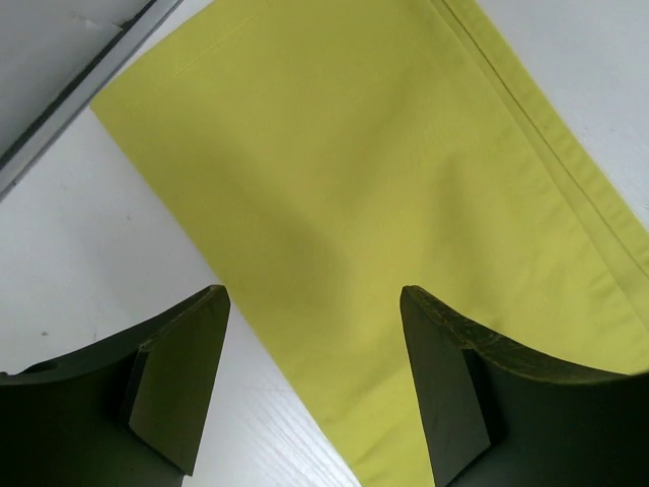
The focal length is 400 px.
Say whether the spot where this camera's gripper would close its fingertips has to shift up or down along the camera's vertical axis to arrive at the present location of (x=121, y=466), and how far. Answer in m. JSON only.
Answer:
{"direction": "down", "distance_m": 0.026}

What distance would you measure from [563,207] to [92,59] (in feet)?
1.00

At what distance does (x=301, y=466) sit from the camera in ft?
0.76

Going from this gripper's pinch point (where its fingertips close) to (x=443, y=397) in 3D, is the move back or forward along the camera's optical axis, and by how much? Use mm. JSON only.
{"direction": "back", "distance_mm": 53}

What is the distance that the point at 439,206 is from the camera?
21.6cm

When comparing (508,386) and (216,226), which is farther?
(216,226)

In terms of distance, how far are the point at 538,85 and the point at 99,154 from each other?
0.25 metres

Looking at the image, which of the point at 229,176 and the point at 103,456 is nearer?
the point at 103,456

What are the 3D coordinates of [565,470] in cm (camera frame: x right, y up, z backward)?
(3.2, -3.0, -5.3)

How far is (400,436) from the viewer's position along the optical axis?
0.23 meters

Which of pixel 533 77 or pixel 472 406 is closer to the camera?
pixel 472 406

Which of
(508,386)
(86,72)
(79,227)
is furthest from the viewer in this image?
(86,72)

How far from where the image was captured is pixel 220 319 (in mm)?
140

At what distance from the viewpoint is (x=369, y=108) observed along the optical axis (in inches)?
8.44

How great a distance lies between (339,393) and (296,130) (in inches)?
5.88

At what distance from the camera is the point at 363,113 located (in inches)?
8.45

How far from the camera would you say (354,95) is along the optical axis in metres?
0.21

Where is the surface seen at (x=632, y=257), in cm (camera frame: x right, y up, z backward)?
(16.4, -0.4, -21.1)

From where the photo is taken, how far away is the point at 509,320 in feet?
0.71

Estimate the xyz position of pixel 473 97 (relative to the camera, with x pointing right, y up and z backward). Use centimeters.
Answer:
(7.8, 8.1, -21.1)

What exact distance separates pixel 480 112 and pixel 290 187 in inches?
4.31

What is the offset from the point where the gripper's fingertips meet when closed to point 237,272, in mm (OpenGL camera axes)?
(-45, 3, -77)

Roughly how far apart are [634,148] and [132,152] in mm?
275

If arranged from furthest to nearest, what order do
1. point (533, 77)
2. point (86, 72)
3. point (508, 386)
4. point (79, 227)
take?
point (86, 72)
point (79, 227)
point (533, 77)
point (508, 386)

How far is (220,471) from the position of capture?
23.5cm

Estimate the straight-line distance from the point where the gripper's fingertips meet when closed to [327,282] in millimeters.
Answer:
73

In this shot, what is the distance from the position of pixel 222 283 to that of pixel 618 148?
0.23 m
